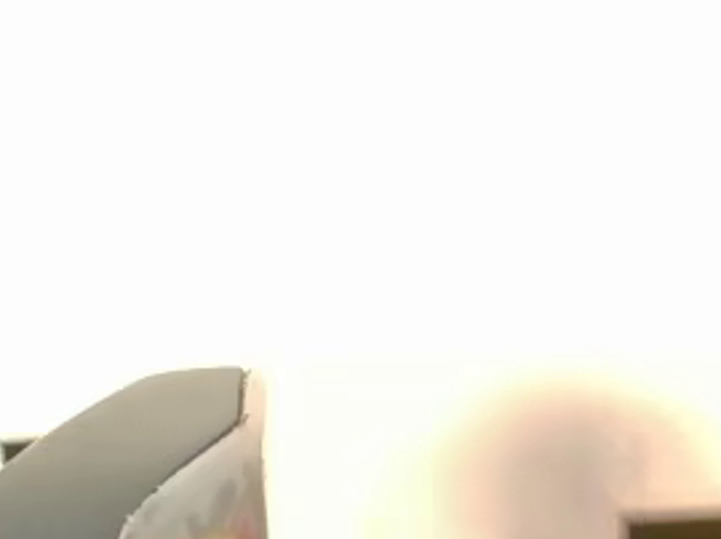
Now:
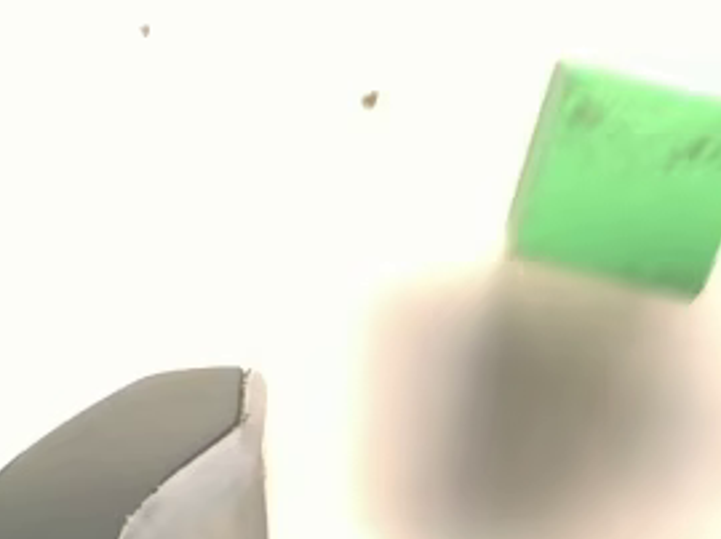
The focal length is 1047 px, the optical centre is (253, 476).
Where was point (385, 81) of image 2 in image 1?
out of view
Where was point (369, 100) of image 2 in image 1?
out of view
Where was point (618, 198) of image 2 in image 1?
out of view
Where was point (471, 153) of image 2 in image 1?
out of view
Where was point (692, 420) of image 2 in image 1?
out of view
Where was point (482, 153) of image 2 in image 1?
out of view
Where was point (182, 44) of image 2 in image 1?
out of view
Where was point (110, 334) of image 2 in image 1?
out of view
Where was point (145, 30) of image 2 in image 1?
out of view
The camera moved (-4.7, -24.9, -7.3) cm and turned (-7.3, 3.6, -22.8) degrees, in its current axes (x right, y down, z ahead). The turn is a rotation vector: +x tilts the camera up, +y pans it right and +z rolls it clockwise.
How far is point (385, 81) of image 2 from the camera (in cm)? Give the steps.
Match in image 1: out of view, so can't triangulate
Depth ~ 24.9 cm
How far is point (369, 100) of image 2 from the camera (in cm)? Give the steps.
Match in image 1: out of view, so can't triangulate
Depth ~ 25.1 cm
